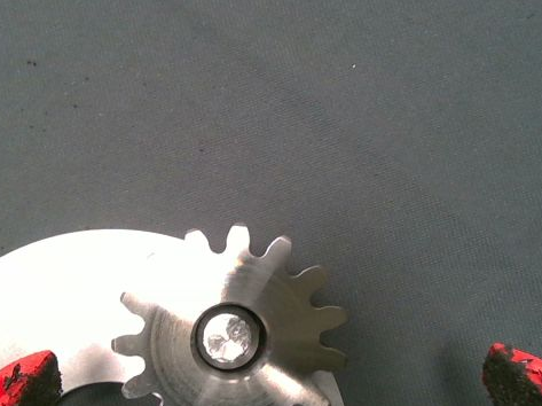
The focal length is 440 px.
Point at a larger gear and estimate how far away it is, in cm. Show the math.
Position in the image: (230, 346)
Endpoints: (114, 342), (320, 342)
Apparent size = 320 - 114 = 206 px
Physical size ~ 4.4 cm
Distance from the camera = focal length * physical size / apparent size = 440 * 4.4 / 206 = 9.4 cm
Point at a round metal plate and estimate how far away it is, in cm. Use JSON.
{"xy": [49, 295], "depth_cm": 12.5}
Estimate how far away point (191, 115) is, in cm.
13.5
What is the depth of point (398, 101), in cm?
13.7
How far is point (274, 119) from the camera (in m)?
0.14
